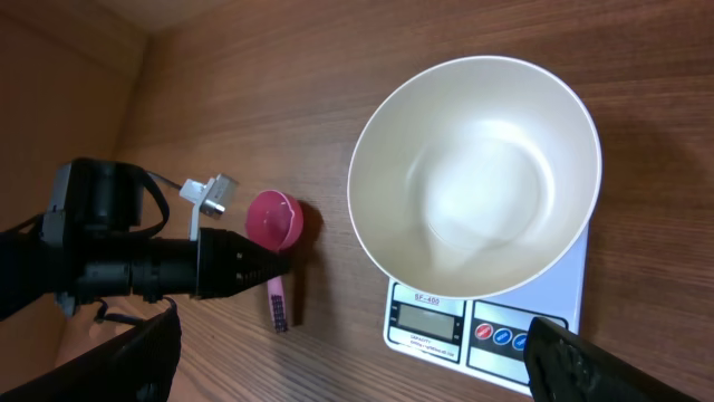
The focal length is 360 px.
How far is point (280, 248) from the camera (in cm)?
42.8
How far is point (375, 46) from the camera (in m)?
0.441
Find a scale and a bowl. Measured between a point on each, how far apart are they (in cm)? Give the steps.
Scale: at (462, 334), depth ≈ 29.6 cm
Bowl: at (476, 163), depth ≈ 30.3 cm
Offset in the image plane ≈ 14.2 cm
Depth offset = 30.3 − 29.6 = 0.7 cm
Total distance = √(offset in the image plane² + depth offset²) = √(14.2² + 0.7²) = 14.2 cm
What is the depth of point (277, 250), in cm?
42.5
